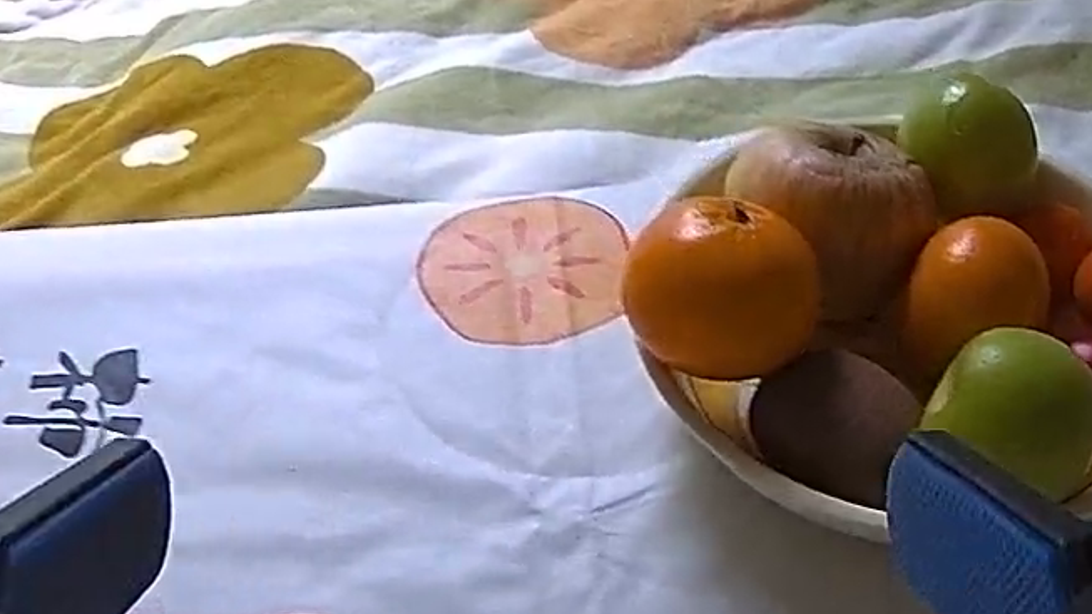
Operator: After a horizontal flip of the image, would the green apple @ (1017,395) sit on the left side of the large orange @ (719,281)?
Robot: yes
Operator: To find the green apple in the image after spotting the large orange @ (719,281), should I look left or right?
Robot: right
